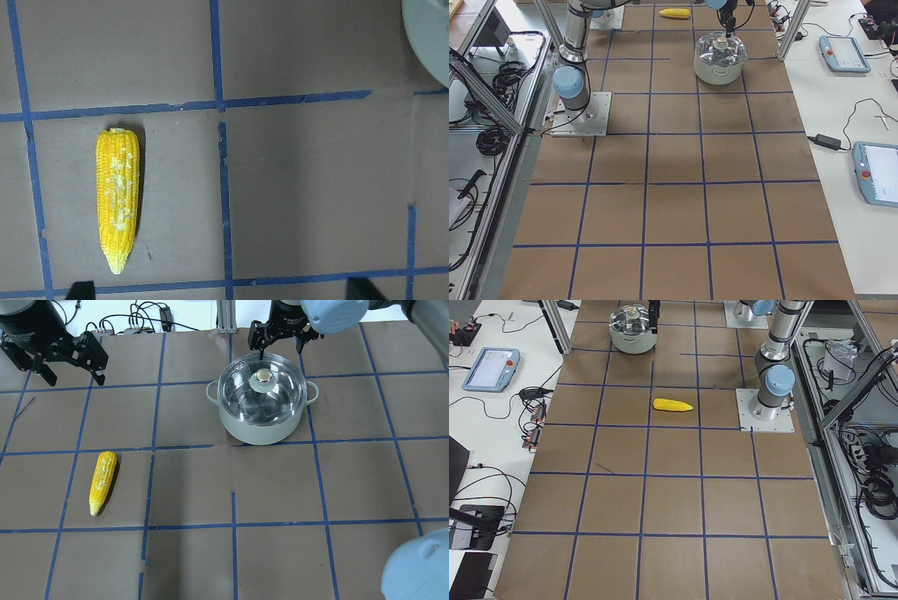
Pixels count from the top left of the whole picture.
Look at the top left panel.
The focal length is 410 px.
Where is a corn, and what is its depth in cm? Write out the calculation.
Position in the image: (118, 194)
Edge pixels: (117, 128), (117, 274)
Apparent size = 274 - 128 = 146 px
Real size ≈ 18.4 cm
Distance from the camera = focal length · real size / apparent size = 410 · 18.4 / 146 = 51.7 cm
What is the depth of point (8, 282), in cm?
54.7
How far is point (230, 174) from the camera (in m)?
0.519
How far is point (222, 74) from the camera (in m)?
0.496
